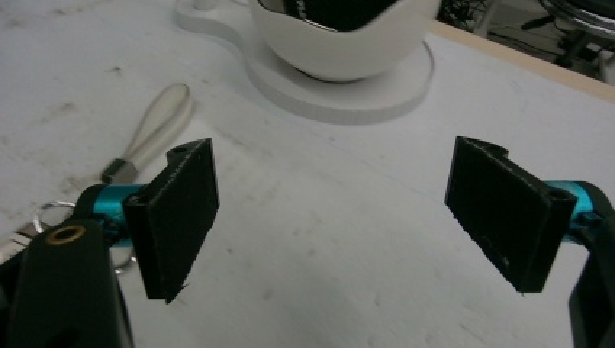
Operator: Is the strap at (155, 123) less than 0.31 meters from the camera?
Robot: yes
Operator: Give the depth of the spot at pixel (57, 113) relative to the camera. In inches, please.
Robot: 8.8
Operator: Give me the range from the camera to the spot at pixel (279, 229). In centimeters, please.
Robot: 18.1
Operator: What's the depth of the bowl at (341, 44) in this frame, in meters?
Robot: 0.191
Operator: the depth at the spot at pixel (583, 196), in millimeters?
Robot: 78
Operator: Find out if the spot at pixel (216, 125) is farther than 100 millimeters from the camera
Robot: yes
